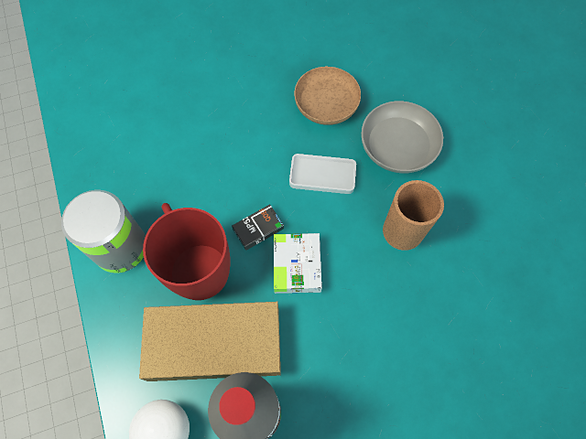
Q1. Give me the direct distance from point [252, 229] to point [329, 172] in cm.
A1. around 14.5 cm

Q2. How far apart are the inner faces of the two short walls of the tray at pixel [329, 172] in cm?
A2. around 8.9 cm

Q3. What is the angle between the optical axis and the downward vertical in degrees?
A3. around 23°

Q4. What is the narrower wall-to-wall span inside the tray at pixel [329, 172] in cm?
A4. around 4.7 cm

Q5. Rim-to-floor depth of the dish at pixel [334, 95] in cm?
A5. around 2.0 cm

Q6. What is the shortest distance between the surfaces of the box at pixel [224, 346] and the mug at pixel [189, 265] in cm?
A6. around 0.9 cm

